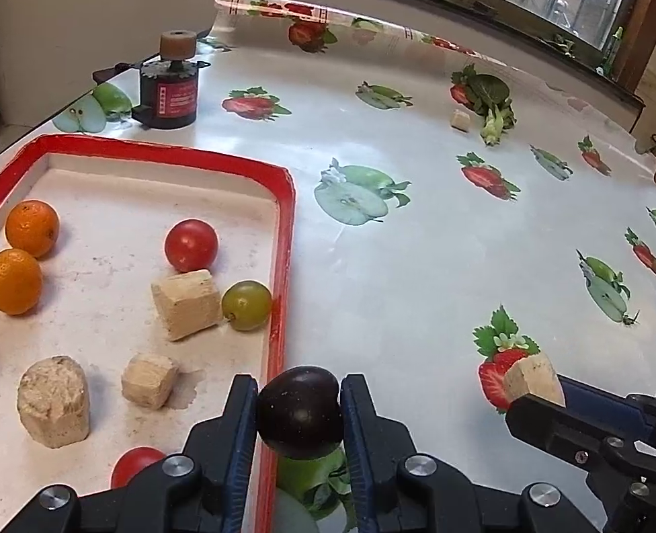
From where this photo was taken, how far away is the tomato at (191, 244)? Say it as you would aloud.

Twenty-two centimetres.

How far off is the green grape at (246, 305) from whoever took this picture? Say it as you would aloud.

Twenty-one centimetres.

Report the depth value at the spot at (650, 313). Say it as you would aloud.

Thirty-four centimetres.

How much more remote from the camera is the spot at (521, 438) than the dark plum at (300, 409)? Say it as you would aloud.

Four centimetres.

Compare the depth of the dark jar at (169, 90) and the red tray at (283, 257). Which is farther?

The dark jar.

